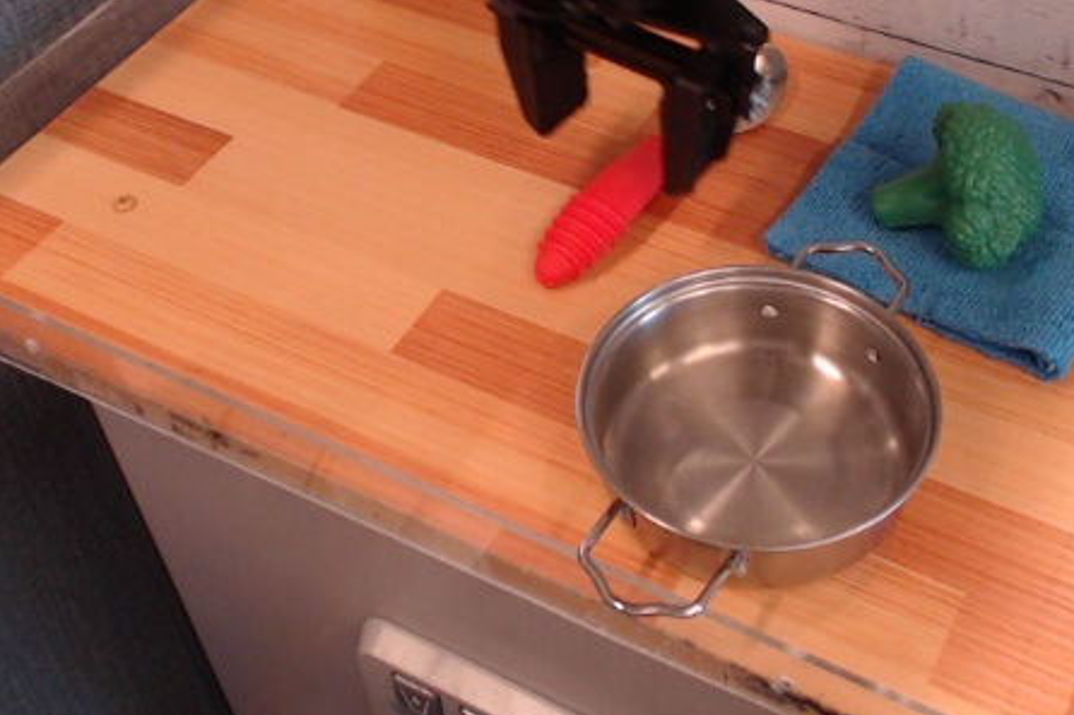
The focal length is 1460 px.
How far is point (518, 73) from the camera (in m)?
0.473
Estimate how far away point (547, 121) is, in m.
0.492
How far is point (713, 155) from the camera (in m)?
0.474
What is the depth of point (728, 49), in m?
0.433
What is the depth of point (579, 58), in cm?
49.3
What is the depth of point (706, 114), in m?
0.435
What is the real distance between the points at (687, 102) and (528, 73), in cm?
6.3
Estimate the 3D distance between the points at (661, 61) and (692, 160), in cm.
3.2
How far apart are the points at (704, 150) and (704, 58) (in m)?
0.030
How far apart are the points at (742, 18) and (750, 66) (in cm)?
1.4
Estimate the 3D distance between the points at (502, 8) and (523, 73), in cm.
2.4
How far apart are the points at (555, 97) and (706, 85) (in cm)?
7.8
